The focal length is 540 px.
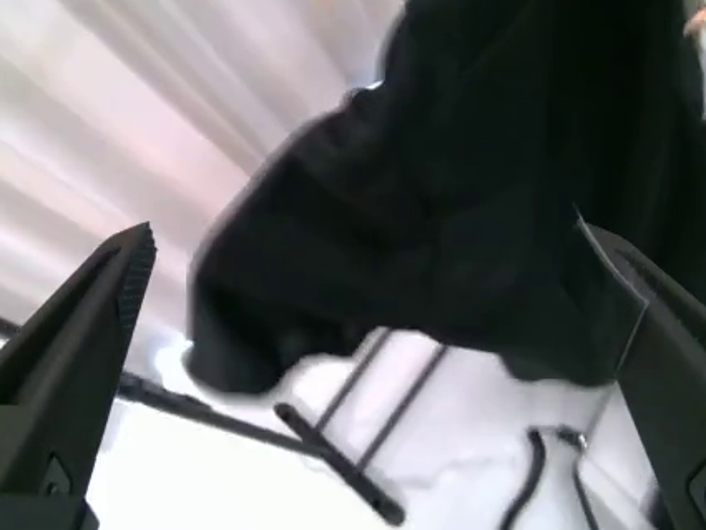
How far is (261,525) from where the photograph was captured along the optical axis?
3.888 ft

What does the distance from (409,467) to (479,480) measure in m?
0.14

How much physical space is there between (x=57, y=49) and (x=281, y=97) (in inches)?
24.22

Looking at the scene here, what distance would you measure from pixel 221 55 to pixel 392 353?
0.83 metres

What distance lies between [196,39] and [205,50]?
0.04 meters

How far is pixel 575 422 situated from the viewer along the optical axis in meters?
1.06

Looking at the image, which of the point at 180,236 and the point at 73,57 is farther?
the point at 180,236

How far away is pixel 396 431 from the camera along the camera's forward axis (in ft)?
3.85

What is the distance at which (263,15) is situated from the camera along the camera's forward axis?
1.34 m

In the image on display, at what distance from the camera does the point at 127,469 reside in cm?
137.8

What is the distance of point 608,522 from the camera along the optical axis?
2.603 ft

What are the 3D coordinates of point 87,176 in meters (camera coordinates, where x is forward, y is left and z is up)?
(1.182, 0.607, 0.200)

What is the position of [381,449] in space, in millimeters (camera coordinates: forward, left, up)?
(1170, -58, -396)

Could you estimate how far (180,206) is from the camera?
1.41 m

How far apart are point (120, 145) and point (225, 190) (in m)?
0.33

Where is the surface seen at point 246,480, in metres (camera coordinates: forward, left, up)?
(1.245, 0.249, -0.503)

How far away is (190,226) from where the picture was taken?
4.759ft

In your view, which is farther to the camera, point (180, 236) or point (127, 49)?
point (180, 236)

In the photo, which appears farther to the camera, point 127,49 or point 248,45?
point 248,45

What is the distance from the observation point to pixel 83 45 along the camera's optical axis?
1052 millimetres

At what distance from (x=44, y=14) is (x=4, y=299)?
2.035ft
